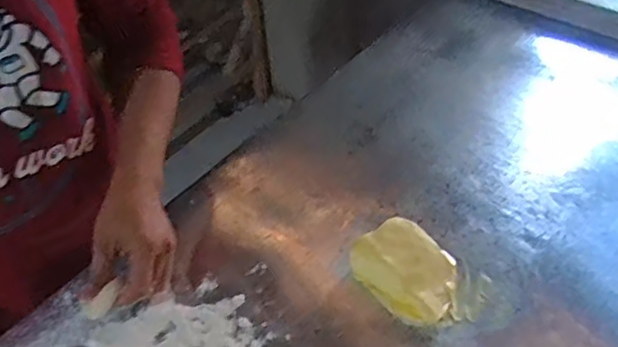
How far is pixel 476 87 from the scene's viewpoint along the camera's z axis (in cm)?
89.3

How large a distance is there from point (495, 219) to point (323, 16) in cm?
139.0

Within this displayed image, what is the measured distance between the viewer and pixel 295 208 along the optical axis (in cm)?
75.7

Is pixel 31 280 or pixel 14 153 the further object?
pixel 31 280

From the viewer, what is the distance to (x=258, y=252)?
2.259 ft

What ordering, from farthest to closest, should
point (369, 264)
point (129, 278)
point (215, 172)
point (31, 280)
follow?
point (215, 172) → point (31, 280) → point (369, 264) → point (129, 278)

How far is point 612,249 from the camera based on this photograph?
658 millimetres

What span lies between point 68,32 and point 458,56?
605 mm

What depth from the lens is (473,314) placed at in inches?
24.26

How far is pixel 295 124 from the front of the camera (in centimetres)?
89.7

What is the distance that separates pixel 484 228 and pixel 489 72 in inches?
13.28

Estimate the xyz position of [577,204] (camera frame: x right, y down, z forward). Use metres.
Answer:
(0.326, 0.038, 0.706)

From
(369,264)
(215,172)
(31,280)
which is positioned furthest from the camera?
(215,172)

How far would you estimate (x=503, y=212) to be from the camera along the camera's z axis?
0.700m

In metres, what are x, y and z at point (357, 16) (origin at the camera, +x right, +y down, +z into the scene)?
(0.153, -0.501, 1.851)

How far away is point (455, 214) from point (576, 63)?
49.9 centimetres

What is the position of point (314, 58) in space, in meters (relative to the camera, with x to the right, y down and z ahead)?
(0.019, -0.402, 2.035)

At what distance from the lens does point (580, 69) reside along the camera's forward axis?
3.361ft

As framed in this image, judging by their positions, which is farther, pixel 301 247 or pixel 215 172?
pixel 215 172

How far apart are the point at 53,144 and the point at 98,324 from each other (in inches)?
8.00

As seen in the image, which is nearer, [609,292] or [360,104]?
[609,292]

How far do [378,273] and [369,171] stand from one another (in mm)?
197

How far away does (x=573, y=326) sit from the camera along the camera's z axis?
1.923ft
